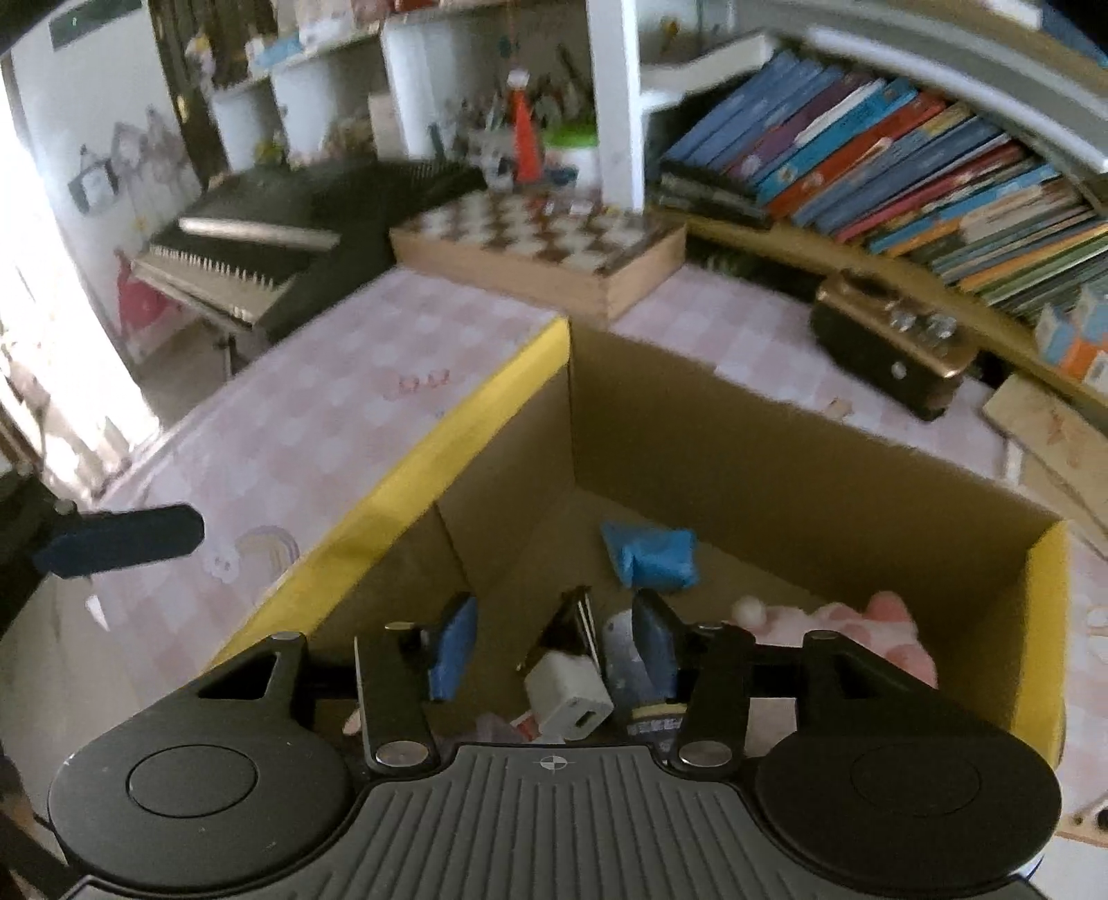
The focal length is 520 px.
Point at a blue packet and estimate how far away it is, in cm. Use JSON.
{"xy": [651, 554], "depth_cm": 24.4}
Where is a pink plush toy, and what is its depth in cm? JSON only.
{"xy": [873, 624], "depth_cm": 16.9}
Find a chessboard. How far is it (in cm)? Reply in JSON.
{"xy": [541, 243], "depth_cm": 43.6}
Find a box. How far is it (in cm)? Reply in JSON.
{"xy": [797, 444], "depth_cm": 18.8}
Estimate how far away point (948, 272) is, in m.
0.38
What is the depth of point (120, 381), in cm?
172.5
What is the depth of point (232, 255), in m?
0.64
